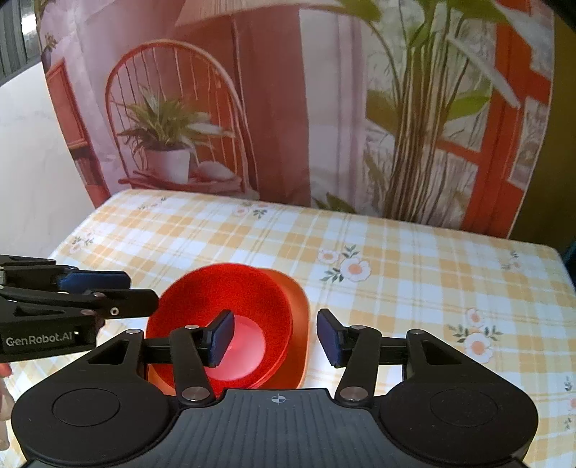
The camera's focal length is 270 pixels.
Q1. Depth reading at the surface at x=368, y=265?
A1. 32.7 centimetres

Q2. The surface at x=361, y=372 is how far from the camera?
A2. 6.6 centimetres

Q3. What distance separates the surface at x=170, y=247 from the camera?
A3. 38.6 centimetres

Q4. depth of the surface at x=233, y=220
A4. 42.2 centimetres

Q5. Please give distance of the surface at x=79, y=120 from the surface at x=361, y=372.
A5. 91.9 centimetres

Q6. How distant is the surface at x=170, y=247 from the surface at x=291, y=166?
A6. 26.1 centimetres

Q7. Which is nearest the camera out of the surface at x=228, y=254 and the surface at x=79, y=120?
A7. The surface at x=228, y=254

